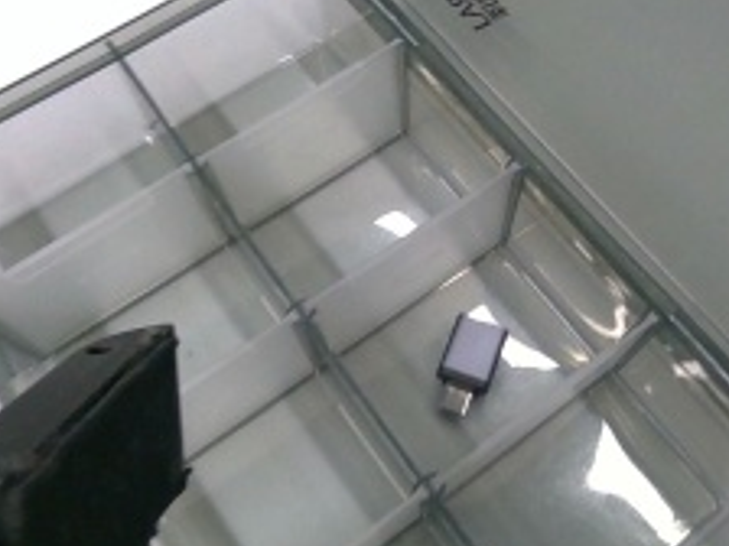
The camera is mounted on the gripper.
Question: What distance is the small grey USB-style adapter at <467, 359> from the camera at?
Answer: About 18.4 cm.

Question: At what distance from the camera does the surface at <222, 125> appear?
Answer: About 22.9 cm.

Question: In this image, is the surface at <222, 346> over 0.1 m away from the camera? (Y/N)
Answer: Y.

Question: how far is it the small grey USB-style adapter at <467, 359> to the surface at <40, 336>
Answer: About 11.3 cm.

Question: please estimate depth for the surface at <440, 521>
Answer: About 17.4 cm.

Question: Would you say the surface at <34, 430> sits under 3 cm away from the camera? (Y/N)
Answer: N.

